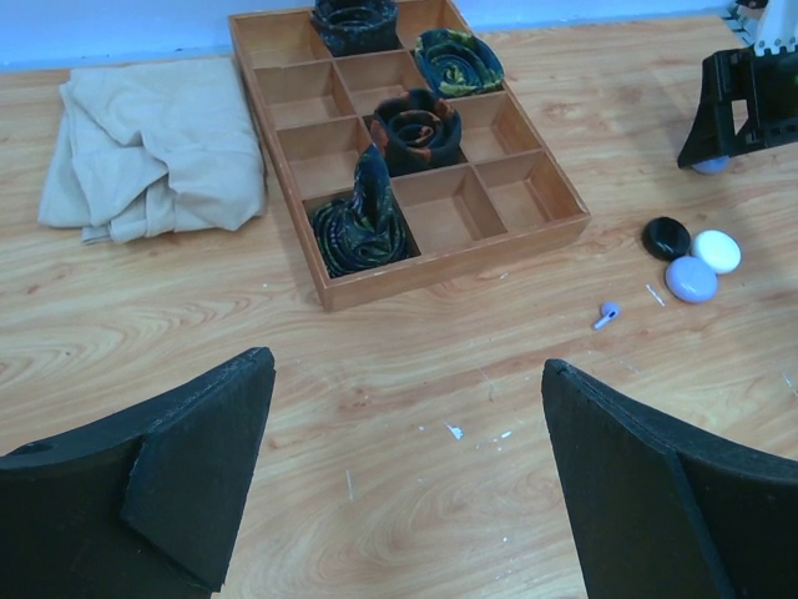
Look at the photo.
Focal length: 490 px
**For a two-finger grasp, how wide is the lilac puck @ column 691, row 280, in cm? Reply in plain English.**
Somewhere near 4.9 centimetres.

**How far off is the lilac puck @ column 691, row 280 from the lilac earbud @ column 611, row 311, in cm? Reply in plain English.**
~9.4 centimetres

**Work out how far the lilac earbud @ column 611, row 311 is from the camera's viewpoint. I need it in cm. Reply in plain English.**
It's about 45.5 centimetres away.

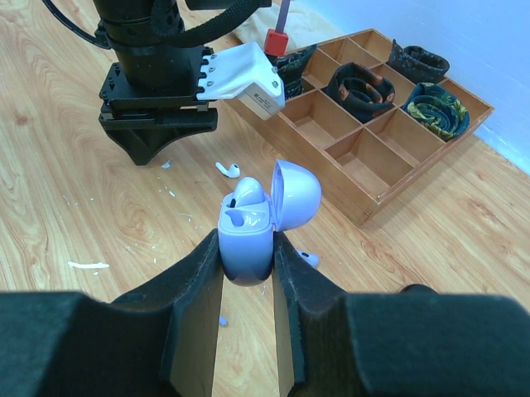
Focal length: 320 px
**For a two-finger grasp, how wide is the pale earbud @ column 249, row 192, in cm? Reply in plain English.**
Somewhere near 1.2 centimetres.

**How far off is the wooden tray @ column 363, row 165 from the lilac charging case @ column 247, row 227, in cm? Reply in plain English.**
~35.1 centimetres

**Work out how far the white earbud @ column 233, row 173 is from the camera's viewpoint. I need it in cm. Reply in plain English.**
It's about 37.3 centimetres away.

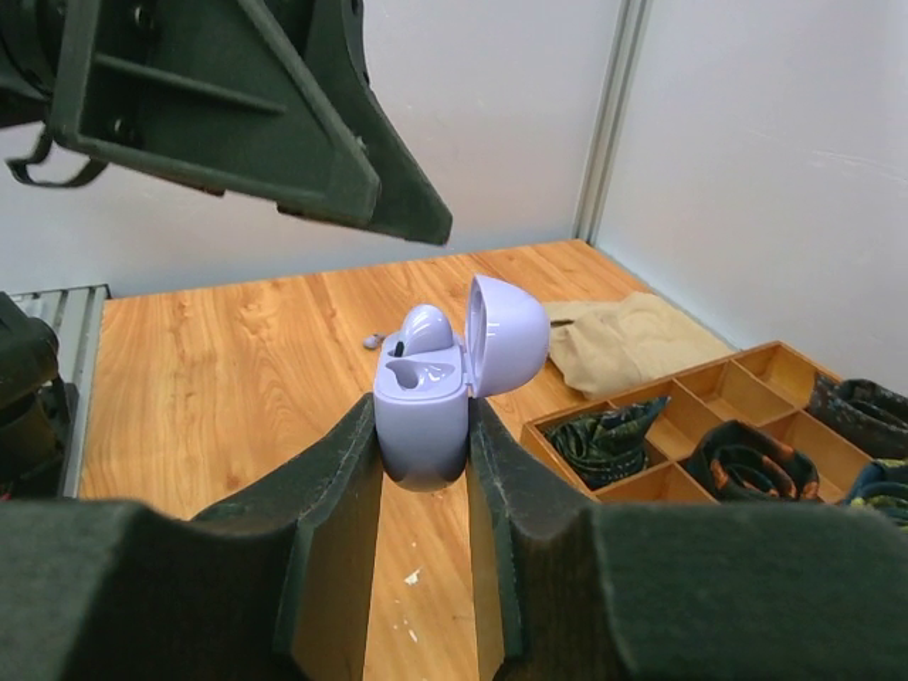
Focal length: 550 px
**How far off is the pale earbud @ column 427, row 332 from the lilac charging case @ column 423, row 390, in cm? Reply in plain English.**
~2.2 centimetres

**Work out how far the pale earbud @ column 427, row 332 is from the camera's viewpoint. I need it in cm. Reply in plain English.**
It's about 13.4 centimetres away.

